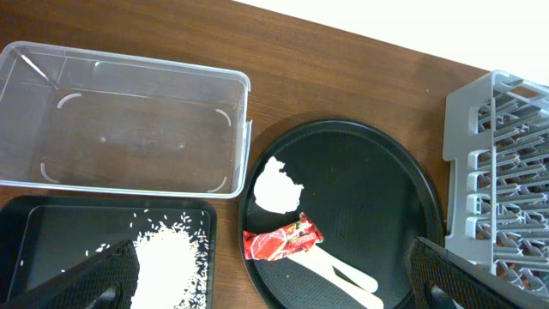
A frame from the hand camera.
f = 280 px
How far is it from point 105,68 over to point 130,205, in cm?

Roughly 20.3 centimeters.

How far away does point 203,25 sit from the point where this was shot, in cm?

Roughly 53.8 centimeters.

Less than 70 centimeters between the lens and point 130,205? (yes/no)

Yes.

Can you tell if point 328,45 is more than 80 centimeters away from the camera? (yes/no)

No.

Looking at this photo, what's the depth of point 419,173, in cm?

Roughly 52.3 centimeters.

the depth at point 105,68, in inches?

Roughly 15.6 inches.

